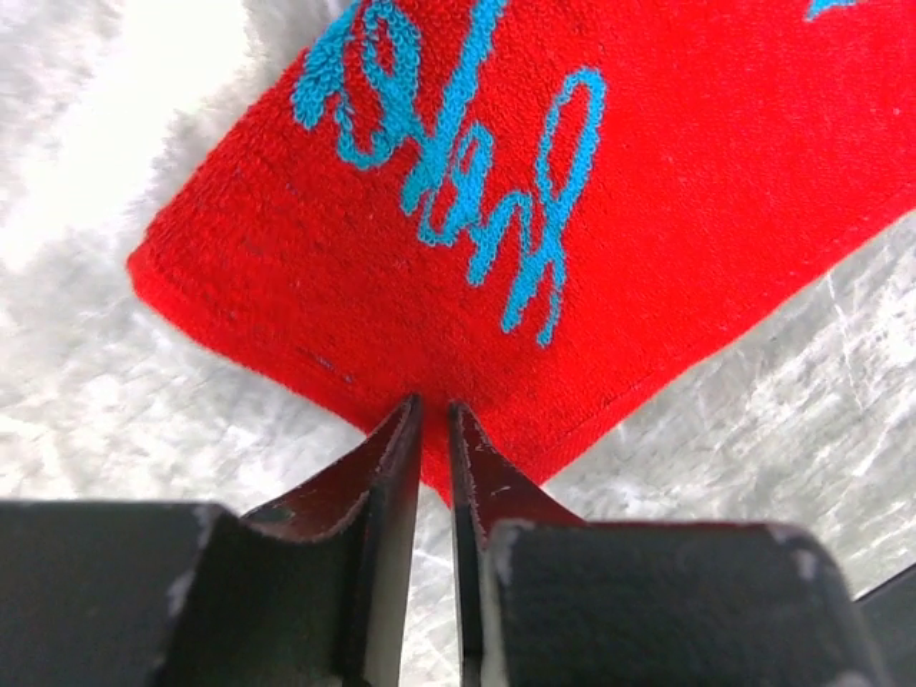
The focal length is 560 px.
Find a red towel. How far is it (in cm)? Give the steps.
Pixel: (517, 208)
Endpoints: (140, 246), (855, 246)
Span in pixels = 855 - 140 = 715 px
Actual span ≈ 17.7 cm
Distance = focal length × actual span / span in pixels = 560 × 17.7 / 715 = 13.9 cm
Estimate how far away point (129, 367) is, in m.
0.13
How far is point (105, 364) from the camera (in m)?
0.13
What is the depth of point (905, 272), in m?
0.17
